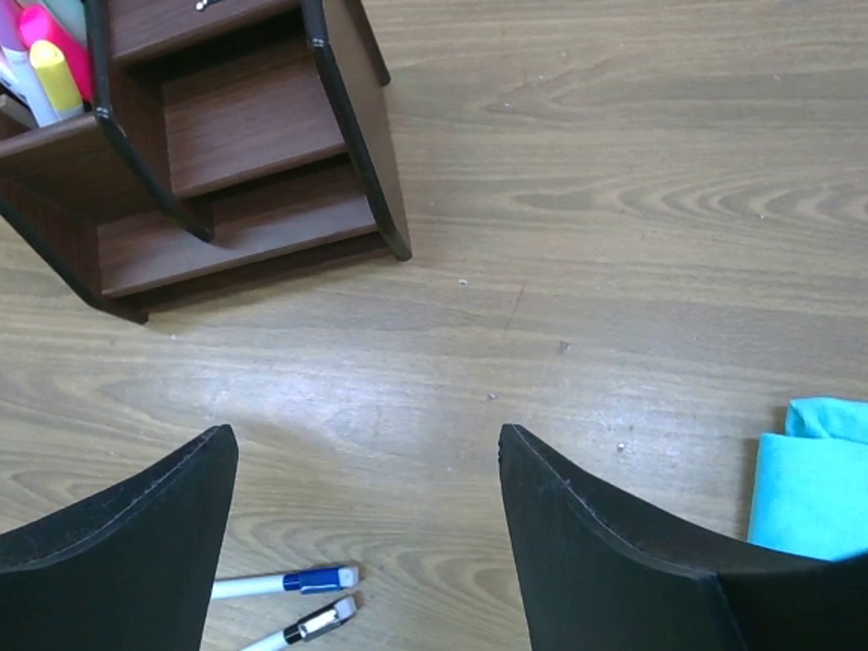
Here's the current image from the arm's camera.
(1) Is it the pink highlighter at (x=38, y=24) or the organiser at (x=228, y=157) that is closer to the gripper's fingertips?
Solution: organiser
(2) in this photo, which way does the pink highlighter at (x=38, y=24) have to slide to end up at the marker at (x=329, y=577): right or left?
Solution: right
(3) Should the marker at (x=329, y=577) go down or up in the frame in order to reach the organiser at (x=228, y=157)?
Solution: up
